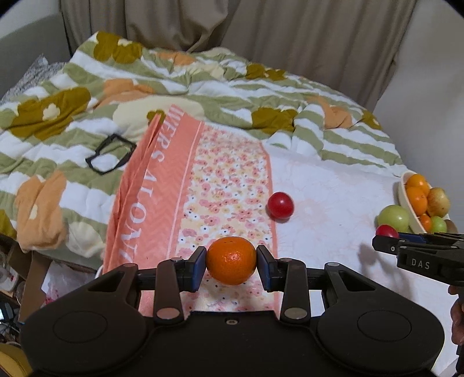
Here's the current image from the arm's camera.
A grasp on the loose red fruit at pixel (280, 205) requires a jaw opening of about 3.3 centimetres.
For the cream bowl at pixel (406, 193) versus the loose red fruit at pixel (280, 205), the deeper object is the cream bowl.
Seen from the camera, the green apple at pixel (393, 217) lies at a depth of 25.0 centimetres.
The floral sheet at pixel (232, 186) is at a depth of 27.6 centimetres.
